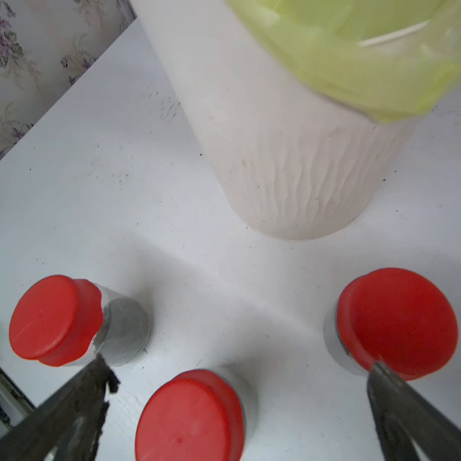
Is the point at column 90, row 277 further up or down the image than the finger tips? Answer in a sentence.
The point at column 90, row 277 is further up in the image.
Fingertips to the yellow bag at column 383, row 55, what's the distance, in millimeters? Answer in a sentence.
The yellow bag at column 383, row 55 is located 128 mm from the end effector's fingertips.
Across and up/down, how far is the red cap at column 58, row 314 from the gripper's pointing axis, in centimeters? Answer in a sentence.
In the gripper's own frame, pointing the fingers straight at the red cap at column 58, row 314 calls for a shift of 15 cm to the left and 7 cm down.
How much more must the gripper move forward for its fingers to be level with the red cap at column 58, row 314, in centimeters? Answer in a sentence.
The axial distance from the jaws to the red cap at column 58, row 314 is 10 cm.
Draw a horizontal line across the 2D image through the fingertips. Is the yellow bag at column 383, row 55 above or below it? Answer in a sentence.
The yellow bag at column 383, row 55 appears above the fingertips in the 2D image.
